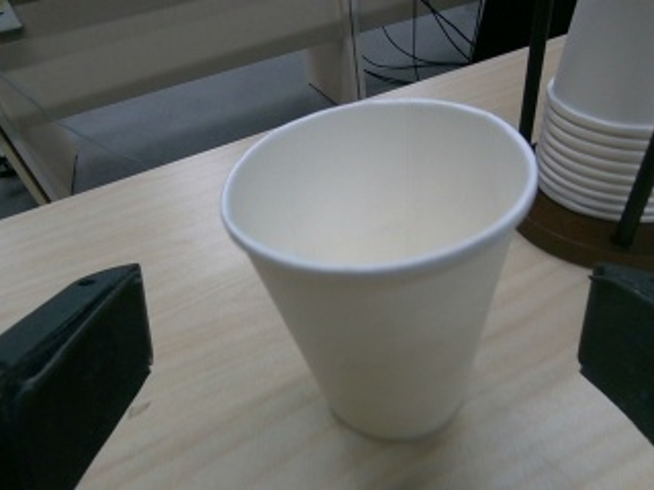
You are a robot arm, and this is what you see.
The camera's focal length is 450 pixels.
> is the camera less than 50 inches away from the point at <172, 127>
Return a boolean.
false
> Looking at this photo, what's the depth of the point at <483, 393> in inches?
6.0
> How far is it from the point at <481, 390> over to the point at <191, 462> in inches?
4.0
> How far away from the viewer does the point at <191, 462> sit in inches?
5.9
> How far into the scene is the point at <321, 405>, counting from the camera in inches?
6.2
